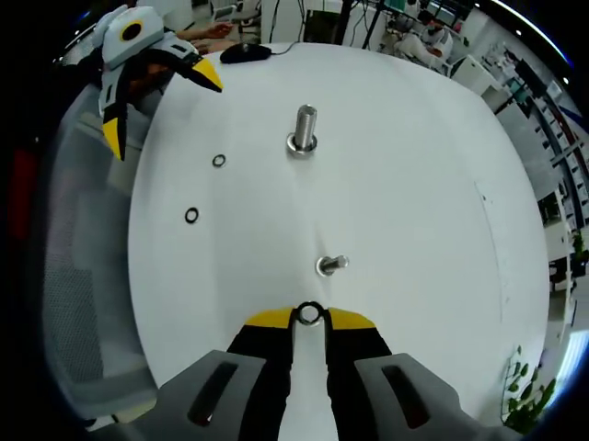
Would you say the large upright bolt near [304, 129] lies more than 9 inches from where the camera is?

No.

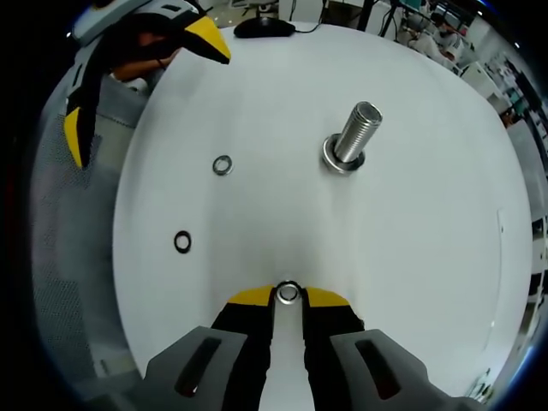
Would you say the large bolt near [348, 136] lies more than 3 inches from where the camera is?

Yes.

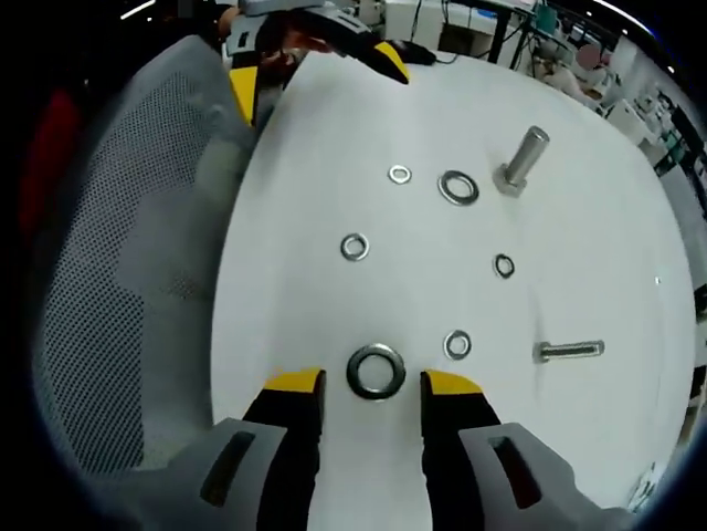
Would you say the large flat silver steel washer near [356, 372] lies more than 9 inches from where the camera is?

No.

